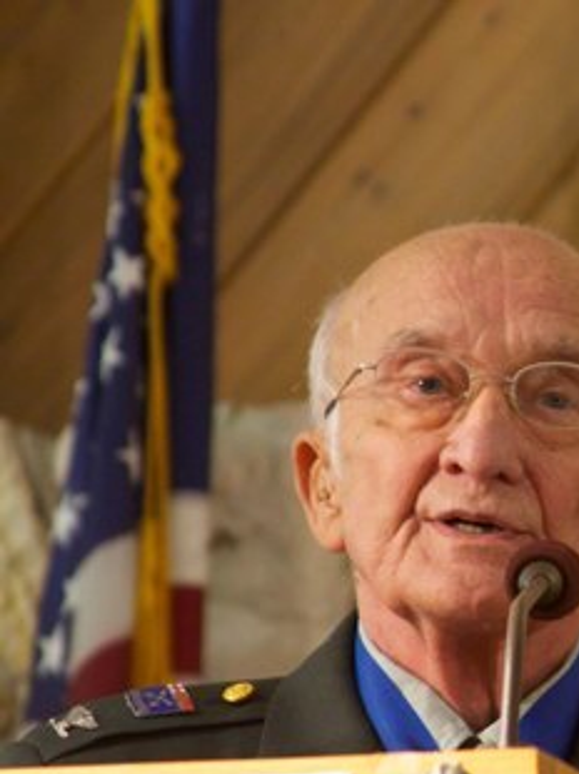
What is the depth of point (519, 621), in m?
2.78
